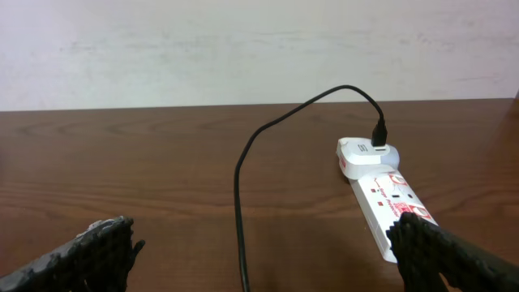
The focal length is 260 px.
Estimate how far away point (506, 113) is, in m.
0.53
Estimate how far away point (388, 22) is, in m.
0.52
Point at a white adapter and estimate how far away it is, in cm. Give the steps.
Location: (368, 162)
Endpoints: (359, 204), (405, 181)
Apparent size = √((405 − 359)² + (204 − 181)²) = 51 px
Real size ≈ 6.6 cm
Depth = focal length × real size ÷ apparent size = 260 × 6.6 ÷ 51 = 33.6 cm
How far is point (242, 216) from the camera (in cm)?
32.0
